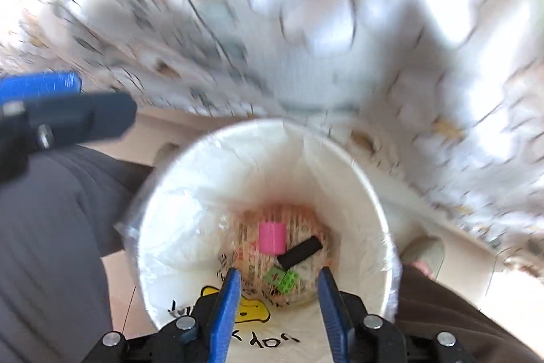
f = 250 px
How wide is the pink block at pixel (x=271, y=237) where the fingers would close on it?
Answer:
around 4.9 centimetres
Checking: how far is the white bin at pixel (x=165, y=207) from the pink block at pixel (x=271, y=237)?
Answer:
around 22.2 centimetres
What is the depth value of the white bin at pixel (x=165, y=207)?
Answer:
around 25.0 centimetres
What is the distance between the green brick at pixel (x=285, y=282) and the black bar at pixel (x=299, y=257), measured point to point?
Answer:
around 5.4 centimetres
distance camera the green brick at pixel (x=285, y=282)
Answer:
around 46.1 centimetres
